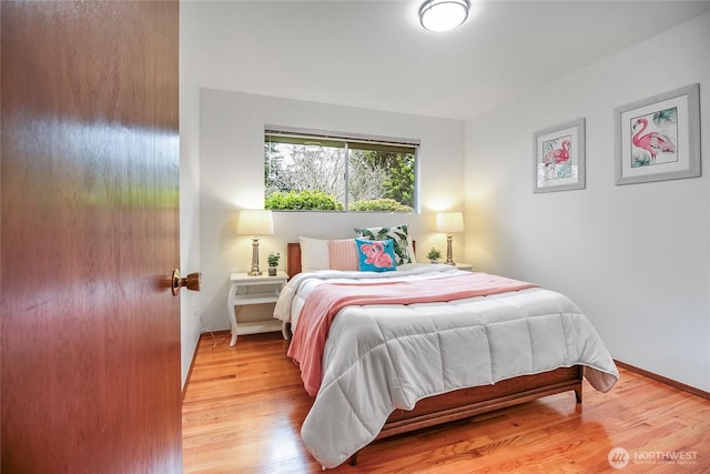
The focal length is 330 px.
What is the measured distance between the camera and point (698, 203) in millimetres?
2184

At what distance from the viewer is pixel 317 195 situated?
379 centimetres

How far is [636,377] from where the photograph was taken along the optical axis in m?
2.44

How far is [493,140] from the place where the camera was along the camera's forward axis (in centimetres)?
392

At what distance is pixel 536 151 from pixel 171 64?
11.3ft

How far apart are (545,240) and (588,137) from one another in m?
1.01

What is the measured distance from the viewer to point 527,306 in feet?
6.19

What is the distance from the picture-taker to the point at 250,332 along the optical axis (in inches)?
122

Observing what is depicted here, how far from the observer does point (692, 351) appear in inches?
87.0

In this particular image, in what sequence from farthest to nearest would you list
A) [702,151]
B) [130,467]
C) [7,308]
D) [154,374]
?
[702,151] > [154,374] > [130,467] > [7,308]

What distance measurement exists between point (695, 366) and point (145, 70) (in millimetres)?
3321

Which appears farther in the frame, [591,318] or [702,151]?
[591,318]

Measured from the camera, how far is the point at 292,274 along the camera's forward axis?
11.5ft

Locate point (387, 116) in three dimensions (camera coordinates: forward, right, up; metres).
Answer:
(3.97, 0.40, 1.47)

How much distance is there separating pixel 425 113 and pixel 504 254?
1.95m

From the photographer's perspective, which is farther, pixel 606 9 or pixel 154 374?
pixel 606 9

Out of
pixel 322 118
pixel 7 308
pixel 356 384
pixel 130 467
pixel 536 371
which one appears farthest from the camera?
pixel 322 118

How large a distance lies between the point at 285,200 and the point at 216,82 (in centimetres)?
131

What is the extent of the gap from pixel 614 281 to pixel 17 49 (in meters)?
3.45

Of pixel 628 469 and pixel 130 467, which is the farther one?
pixel 628 469

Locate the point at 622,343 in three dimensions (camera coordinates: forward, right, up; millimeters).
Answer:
(2641, 2159, -858)

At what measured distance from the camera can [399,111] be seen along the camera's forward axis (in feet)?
13.0

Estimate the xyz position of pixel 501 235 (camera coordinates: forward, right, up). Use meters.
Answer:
(3.80, 1.71, 0.01)
